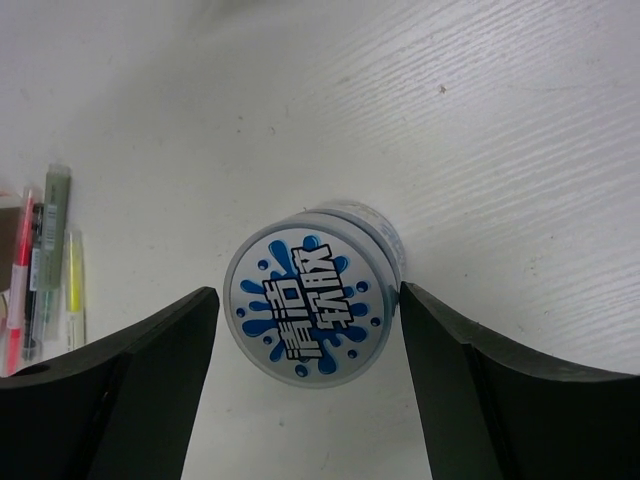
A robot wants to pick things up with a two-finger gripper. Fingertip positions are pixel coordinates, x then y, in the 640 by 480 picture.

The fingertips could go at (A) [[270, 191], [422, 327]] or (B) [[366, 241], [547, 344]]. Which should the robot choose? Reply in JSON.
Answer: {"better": "A", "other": "finger_hits_object"}

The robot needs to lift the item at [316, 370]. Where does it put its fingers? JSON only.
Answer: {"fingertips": [[247, 219], [402, 349]]}

